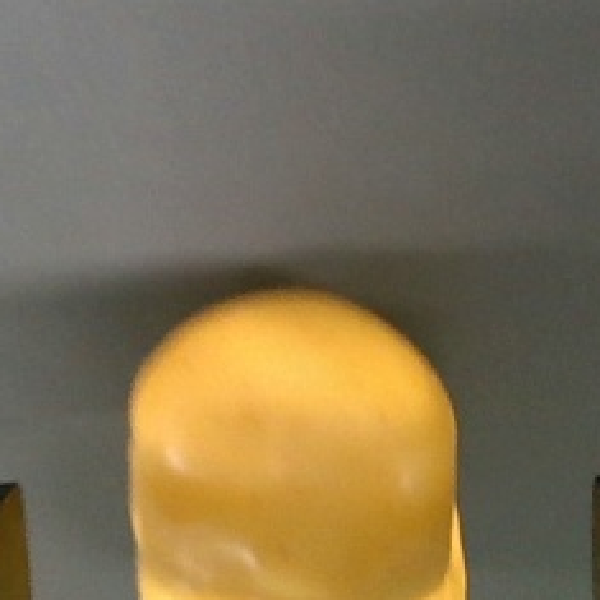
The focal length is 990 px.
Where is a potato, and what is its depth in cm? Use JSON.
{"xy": [294, 550], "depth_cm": 15.2}
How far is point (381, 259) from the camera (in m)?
0.17
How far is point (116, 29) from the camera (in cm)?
14.8
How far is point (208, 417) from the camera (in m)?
0.15
